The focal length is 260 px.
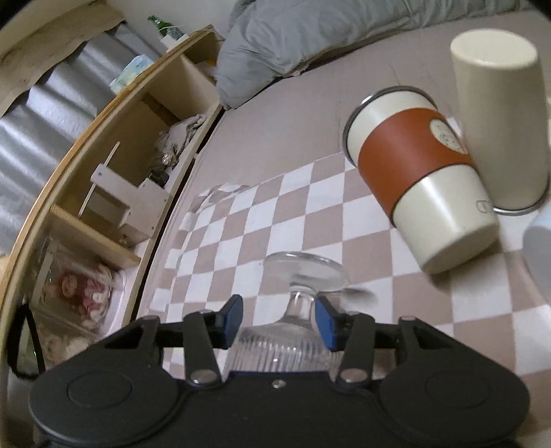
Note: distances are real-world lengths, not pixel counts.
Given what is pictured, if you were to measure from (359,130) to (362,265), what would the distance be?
9.5cm

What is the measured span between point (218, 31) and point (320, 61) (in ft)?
2.024

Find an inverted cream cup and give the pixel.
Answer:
(503, 117)

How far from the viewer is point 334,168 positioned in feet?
0.821

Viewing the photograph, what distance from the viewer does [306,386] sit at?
0.176 feet

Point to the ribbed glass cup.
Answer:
(296, 310)

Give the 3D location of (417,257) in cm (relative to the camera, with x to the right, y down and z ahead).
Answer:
(7.4, 1.0, 12.5)

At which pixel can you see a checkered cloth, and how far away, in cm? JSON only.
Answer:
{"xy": [303, 214], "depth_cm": 24.6}

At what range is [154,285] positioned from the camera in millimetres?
472

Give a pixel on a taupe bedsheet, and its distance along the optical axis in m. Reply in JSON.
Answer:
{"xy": [276, 131], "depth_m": 0.521}

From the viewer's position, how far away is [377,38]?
1.661ft

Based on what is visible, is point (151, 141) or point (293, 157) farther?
point (151, 141)

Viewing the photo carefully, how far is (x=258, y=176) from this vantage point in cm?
45.8

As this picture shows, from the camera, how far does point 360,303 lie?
16.8cm

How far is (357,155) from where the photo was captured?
0.161m

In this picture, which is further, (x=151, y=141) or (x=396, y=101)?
(x=151, y=141)

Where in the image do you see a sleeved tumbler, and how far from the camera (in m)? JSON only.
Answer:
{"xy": [417, 176], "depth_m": 0.117}

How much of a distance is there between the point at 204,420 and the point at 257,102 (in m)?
0.790

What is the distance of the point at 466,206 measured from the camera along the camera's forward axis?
0.100 meters

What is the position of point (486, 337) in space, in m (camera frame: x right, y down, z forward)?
(0.118, 0.056, 0.103)

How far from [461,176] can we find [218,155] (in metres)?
0.597

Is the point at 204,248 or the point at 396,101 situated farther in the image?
the point at 204,248
